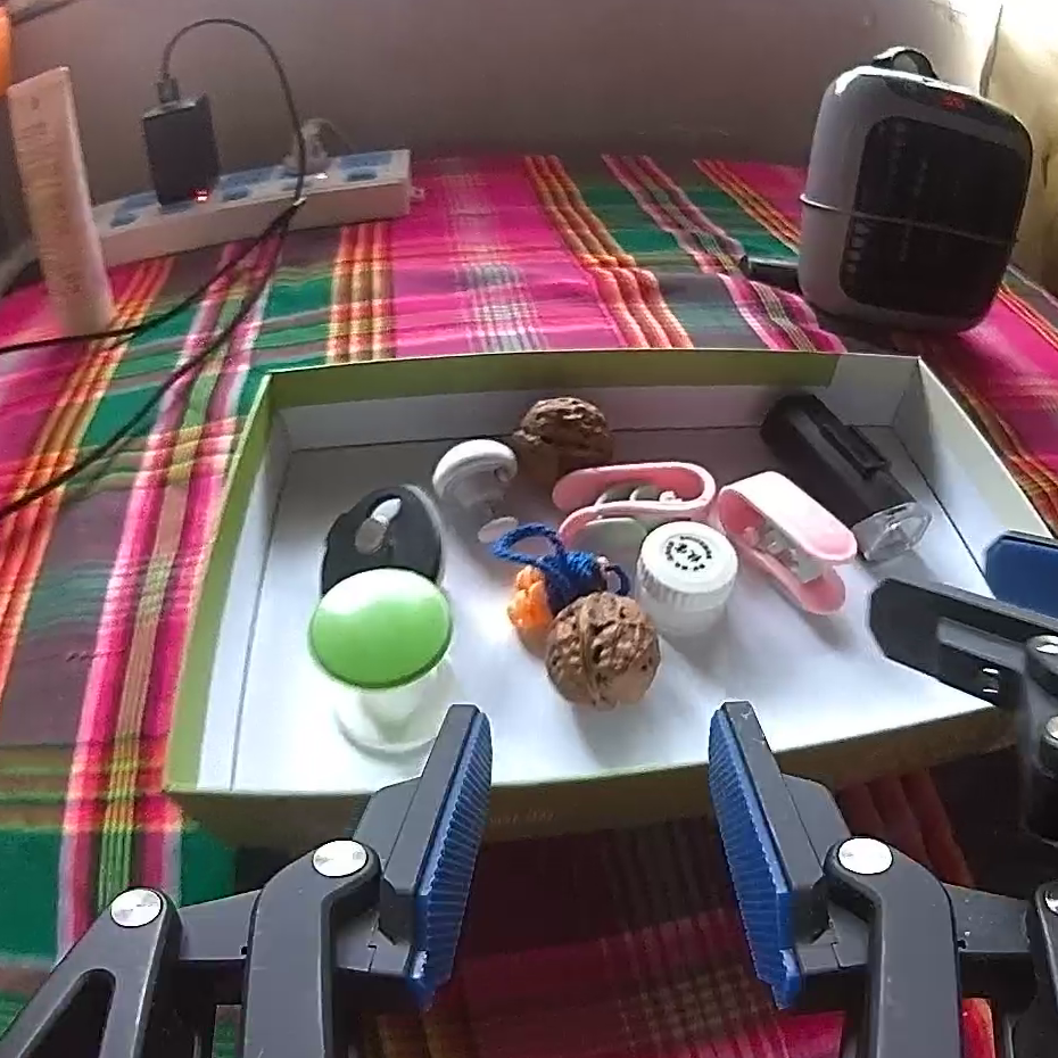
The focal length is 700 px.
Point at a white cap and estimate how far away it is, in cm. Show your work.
Location: (687, 577)
Endpoints: (667, 637), (700, 524)
Size in pixels = sqrt((700 - 667)**2 + (637 - 524)**2) = 118 px
True size ~ 3.3 cm
Distance from the camera = focal length * true size / size in pixels = 700 * 3.3 / 118 = 19.6 cm
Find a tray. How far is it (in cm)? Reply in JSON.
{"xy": [222, 613], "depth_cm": 16.0}
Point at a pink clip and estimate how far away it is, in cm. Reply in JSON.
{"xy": [631, 499], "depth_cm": 20.3}
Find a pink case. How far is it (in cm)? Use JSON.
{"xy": [786, 539], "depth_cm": 19.6}
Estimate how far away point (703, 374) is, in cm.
24.0
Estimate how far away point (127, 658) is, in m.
0.173
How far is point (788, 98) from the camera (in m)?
0.540
